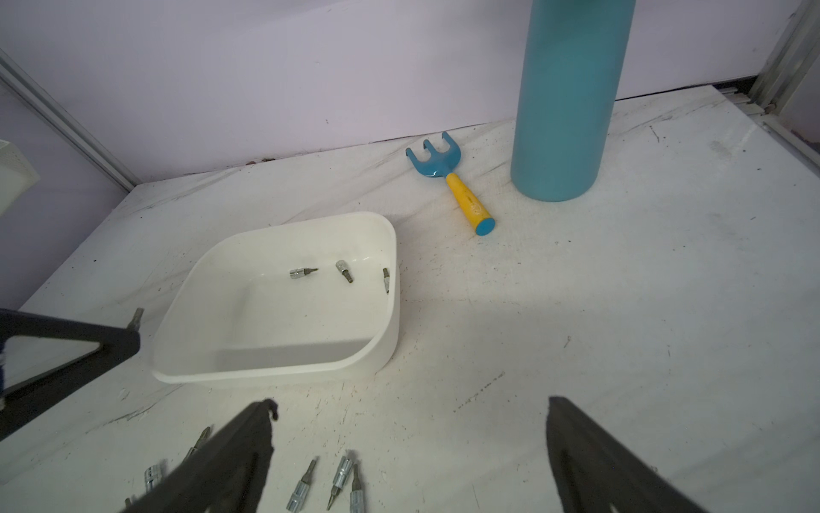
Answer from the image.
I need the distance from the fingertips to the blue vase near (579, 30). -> 0.289 m
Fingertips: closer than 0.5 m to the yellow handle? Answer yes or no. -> yes
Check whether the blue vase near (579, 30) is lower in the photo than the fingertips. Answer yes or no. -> no
